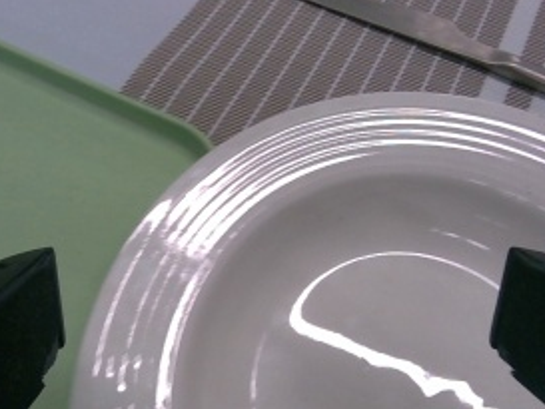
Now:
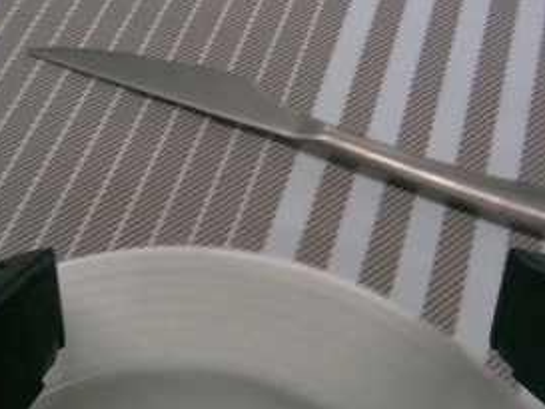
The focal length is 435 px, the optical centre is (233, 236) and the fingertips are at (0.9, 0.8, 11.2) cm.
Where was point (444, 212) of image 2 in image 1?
out of view
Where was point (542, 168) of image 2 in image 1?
out of view
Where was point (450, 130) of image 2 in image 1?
out of view
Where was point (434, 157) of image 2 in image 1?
out of view
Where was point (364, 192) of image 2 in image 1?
[540, 109]
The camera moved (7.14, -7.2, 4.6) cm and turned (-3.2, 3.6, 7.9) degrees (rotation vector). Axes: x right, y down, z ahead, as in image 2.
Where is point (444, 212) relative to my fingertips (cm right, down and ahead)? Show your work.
Same point in image 1: out of view, so can't triangulate
Depth ≈ 15.2 cm
Right of the camera = (x - centre x) * depth / focal length = (444 - 233) * 15.2 / 435 = 7.4 cm
Down from the camera = (y - centre y) * depth / focal length = (212 - 236) * 15.2 / 435 = -0.8 cm
Offset = (right, down, depth) - fingertips = (7.4, -0.8, 15.2) - (0.9, 0.8, 11.2) = (6.5, -1.6, 4.0) cm
Between the fingers? no
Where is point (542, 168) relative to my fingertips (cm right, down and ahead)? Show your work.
Same point in image 1: out of view, so can't triangulate
Depth ≈ 15.7 cm
Right of the camera ≈ 11.3 cm
Down from the camera ≈ -2.5 cm
Offset = (right, down, depth) - fingertips = (11.3, -2.5, 15.7) - (0.9, 0.8, 11.2) = (10.4, -3.3, 4.5) cm
Between the fingers? no
